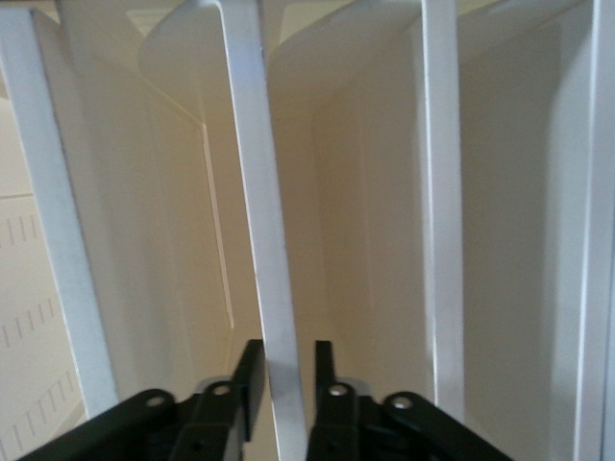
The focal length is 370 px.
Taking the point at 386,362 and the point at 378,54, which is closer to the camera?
the point at 378,54

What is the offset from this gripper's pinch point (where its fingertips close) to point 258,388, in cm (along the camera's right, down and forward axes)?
(-1.0, -0.4, -2.4)

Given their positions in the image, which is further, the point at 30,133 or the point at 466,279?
the point at 466,279

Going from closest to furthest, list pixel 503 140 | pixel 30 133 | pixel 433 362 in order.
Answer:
1. pixel 30 133
2. pixel 433 362
3. pixel 503 140

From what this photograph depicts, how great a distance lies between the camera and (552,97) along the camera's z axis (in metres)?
0.169

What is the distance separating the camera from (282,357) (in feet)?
0.452

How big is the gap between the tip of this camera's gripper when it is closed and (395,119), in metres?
0.128

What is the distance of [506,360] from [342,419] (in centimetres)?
16.7

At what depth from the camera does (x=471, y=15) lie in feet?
0.539

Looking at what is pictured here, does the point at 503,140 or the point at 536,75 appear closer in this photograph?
the point at 536,75

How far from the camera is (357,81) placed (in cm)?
23.5

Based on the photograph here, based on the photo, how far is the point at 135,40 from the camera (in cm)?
16.2

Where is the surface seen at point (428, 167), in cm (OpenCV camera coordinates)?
(4.5, -2.5, 14.1)

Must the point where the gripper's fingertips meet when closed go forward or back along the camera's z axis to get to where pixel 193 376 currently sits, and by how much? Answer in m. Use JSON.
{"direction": "forward", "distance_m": 0.079}

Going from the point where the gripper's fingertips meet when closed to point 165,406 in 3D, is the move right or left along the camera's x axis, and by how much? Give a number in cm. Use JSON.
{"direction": "left", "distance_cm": 3.3}

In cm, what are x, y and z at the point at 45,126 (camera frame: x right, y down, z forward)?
(-8.1, -3.3, 11.2)

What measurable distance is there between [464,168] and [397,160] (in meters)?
0.091

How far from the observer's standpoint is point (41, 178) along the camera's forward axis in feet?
0.377

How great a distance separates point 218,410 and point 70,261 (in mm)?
68

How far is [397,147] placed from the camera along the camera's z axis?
0.181 meters

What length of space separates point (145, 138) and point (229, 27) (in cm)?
11.2

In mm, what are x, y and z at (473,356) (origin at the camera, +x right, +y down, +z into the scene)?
(116, 87, 264)

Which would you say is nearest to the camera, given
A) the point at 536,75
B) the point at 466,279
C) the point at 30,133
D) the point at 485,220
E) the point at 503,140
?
the point at 30,133

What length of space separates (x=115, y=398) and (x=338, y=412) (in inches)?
3.19

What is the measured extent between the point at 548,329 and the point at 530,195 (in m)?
0.069

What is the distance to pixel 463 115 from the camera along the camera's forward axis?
0.798 feet

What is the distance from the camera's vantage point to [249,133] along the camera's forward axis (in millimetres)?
121
